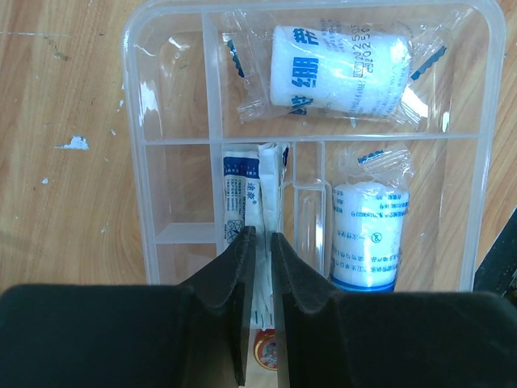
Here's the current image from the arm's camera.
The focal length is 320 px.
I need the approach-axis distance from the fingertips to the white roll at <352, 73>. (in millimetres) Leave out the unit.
31

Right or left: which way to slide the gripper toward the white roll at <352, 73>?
right

